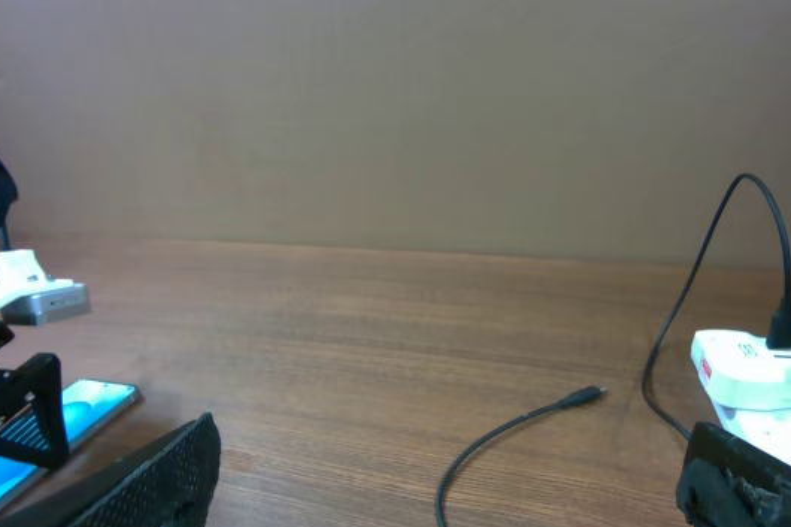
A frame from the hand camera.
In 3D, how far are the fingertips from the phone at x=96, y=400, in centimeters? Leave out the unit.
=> 42.2
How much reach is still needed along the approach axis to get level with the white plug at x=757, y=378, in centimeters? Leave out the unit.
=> 18.4
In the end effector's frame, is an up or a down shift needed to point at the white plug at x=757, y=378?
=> down
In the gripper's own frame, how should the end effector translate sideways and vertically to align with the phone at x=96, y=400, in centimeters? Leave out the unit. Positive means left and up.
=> 29.2, -19.0
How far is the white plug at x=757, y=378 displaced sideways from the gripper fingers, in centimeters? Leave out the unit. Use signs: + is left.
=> -19.7
